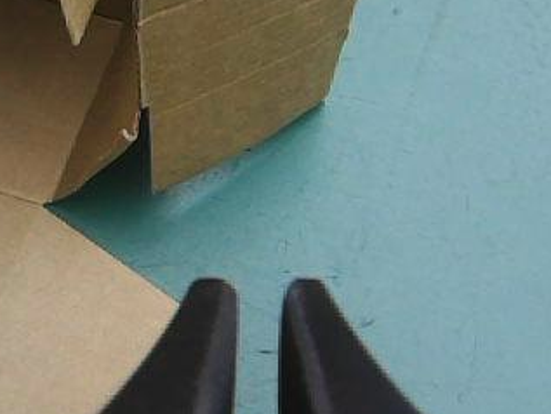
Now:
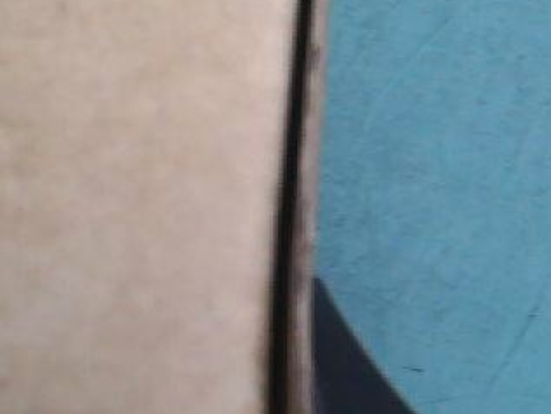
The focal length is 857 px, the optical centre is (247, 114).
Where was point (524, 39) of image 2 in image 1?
out of view
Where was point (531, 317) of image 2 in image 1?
hidden
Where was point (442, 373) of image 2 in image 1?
hidden
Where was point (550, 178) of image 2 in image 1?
out of view
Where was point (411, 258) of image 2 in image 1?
out of view
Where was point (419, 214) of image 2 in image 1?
out of view
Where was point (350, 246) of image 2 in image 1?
out of view
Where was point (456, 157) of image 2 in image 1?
out of view
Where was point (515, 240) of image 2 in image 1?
out of view
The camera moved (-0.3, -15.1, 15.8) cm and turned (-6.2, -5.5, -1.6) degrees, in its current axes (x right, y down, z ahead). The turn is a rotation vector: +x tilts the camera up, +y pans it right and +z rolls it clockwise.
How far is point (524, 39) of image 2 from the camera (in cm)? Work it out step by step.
Match in image 1: out of view, so can't triangulate
Estimated depth ≈ 28.4 cm
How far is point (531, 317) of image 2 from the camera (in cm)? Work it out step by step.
Match in image 1: hidden, so can't triangulate
Estimated depth ≈ 25.4 cm
